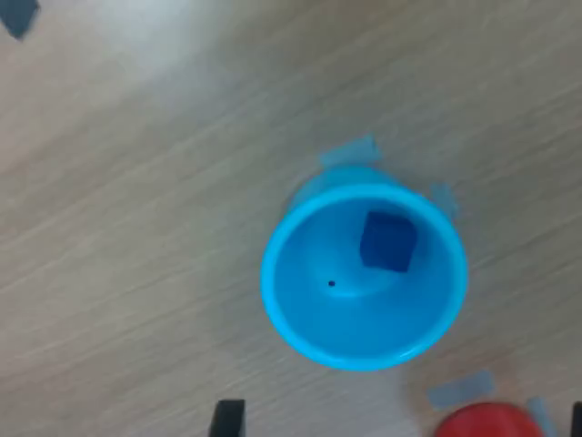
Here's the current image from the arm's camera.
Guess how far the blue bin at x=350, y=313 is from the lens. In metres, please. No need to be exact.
0.33

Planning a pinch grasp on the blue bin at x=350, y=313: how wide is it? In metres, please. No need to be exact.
0.10

